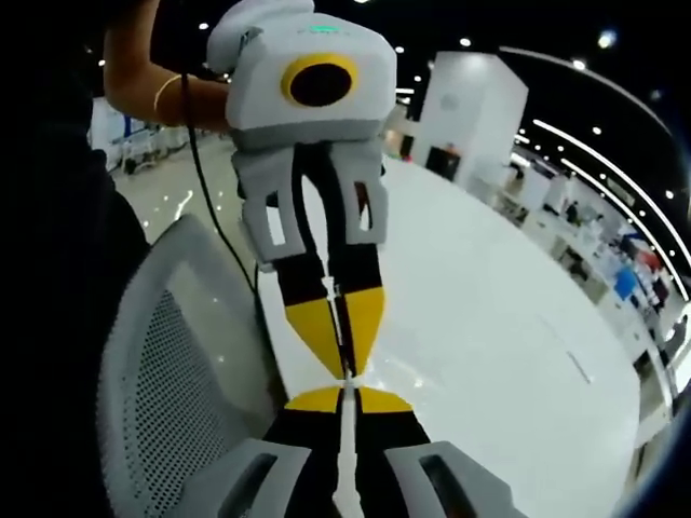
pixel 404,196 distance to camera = 80 cm
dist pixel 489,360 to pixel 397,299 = 19 cm
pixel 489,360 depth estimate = 30 cm
